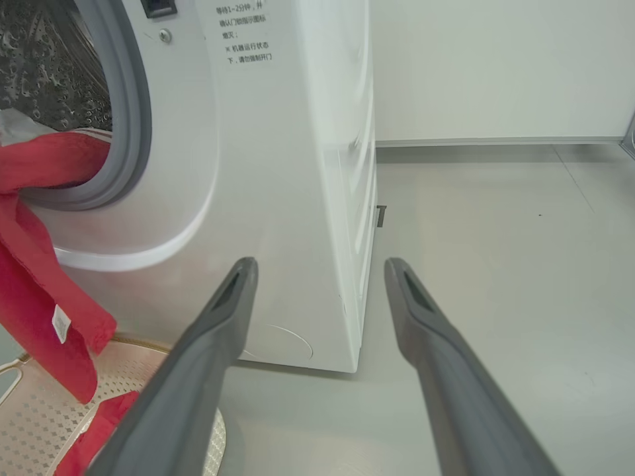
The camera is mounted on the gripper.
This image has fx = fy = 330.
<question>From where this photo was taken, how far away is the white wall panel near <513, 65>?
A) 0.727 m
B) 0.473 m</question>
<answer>A) 0.727 m</answer>
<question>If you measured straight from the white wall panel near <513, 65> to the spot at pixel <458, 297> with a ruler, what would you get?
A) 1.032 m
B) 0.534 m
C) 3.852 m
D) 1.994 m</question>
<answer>B) 0.534 m</answer>
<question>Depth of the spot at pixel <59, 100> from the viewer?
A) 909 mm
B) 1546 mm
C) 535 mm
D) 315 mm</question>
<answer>C) 535 mm</answer>
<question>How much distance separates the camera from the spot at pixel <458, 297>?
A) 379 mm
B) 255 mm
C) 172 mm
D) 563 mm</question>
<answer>D) 563 mm</answer>
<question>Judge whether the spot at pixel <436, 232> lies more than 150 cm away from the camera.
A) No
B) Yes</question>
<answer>A) No</answer>
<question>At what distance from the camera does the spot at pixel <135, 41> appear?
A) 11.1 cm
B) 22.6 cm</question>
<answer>B) 22.6 cm</answer>
